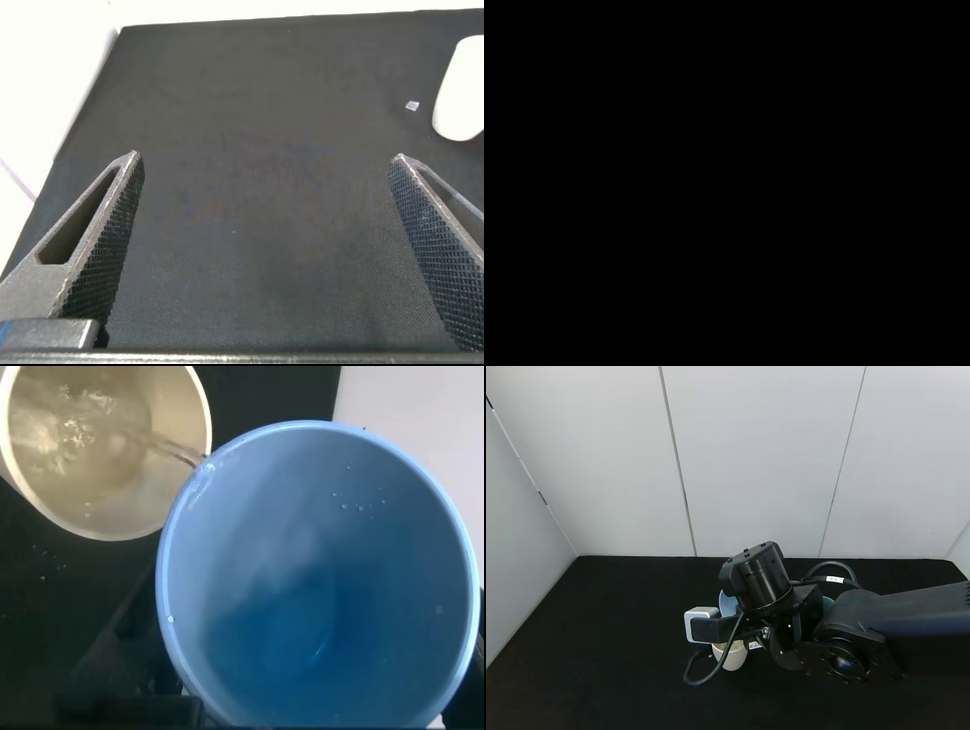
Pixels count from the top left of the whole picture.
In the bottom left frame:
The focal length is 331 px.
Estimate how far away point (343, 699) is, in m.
0.097
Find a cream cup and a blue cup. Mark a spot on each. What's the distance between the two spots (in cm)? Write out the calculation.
Cream cup: at (87, 447), depth: about 17.4 cm
Blue cup: at (316, 574), depth: about 12.7 cm
Offset across the image: about 13.3 cm
Depth offset = 17.4 - 12.7 = 4.7 cm
Distance = sqrt(offset across the image^2 + depth offset^2) = sqrt(13.3^2 + 4.7^2) = 14.1 cm
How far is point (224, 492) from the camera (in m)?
0.090
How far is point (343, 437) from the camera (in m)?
0.084
